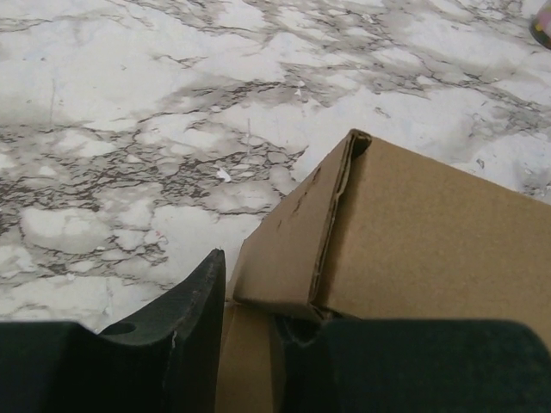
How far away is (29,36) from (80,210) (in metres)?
0.121

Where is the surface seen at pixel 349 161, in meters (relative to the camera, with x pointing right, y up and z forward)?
(0.012, 0.007, 0.061)

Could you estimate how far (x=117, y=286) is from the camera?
16.6 centimetres

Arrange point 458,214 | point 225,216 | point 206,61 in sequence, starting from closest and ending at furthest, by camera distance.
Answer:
point 458,214 < point 225,216 < point 206,61

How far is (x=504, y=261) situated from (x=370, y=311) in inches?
0.98

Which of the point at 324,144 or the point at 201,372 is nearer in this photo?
the point at 201,372

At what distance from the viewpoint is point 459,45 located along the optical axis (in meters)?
0.331

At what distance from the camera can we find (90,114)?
0.202 meters

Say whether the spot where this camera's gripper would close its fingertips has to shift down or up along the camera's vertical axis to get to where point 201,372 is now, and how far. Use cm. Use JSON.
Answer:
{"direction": "down", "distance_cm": 2.1}

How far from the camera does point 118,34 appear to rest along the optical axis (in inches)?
9.18

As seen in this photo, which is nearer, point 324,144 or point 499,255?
point 499,255

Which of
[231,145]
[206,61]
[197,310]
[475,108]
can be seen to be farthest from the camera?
[475,108]

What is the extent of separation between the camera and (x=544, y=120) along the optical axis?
31.3 centimetres

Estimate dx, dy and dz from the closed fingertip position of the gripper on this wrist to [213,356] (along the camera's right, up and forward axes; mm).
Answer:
(-7, -26, -34)

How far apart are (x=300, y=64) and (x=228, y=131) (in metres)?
0.083

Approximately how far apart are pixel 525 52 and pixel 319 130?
0.255 metres

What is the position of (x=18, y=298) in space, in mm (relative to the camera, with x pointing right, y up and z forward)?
(-109, -39, 152)

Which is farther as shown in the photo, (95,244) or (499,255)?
(95,244)

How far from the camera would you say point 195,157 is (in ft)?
0.679

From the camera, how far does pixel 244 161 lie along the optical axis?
21.5 cm

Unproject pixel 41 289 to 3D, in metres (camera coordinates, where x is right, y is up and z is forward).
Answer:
(-0.101, -0.036, 0.156)

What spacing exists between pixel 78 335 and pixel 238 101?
21.3 cm

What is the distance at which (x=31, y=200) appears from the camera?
6.77 inches

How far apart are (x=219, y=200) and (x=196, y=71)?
9.3 centimetres

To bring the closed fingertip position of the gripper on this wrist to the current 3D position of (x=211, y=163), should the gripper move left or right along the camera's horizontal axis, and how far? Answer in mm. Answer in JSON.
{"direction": "left", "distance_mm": 24}

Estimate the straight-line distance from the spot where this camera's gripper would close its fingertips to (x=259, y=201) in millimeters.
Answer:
61

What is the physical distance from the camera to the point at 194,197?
0.642ft
